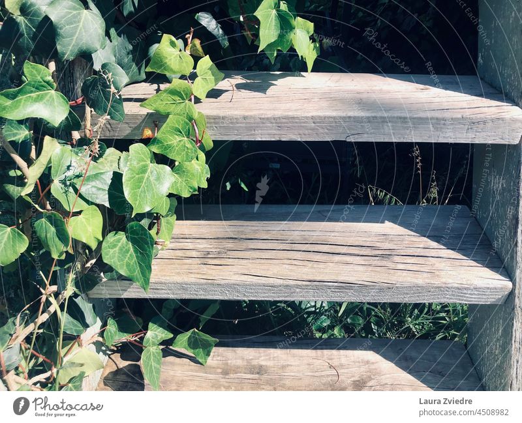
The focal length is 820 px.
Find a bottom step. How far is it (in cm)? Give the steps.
Location: (304, 365)
Opposite edges: (103, 373), (471, 362)
Size in the image = √((471 - 103)² + (373 - 362)²) = 368 px
Real size ≈ 70.1 cm
Depth = focal length × real size / size in the image = 820 × 70.1 / 368 = 156.2 cm
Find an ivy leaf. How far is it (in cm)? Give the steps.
Location: (145, 180)
Opposite edges: (141, 144), (148, 210)
Size in the image = √((148 - 141)² + (210 - 144)²) = 66 px
Real size ≈ 10.1 cm
Depth = focal length × real size / size in the image = 820 × 10.1 / 66 = 125.5 cm
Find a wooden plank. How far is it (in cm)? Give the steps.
Location: (323, 257)
Opposite edges: (92, 292), (496, 257)
Size in the image = √((496 - 92)² + (292 - 257)²) = 406 px
Real size ≈ 70.5 cm
Depth = focal length × real size / size in the image = 820 × 70.5 / 406 = 142.4 cm
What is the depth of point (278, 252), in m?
1.45
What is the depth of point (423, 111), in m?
1.33
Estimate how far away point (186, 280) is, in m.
1.38
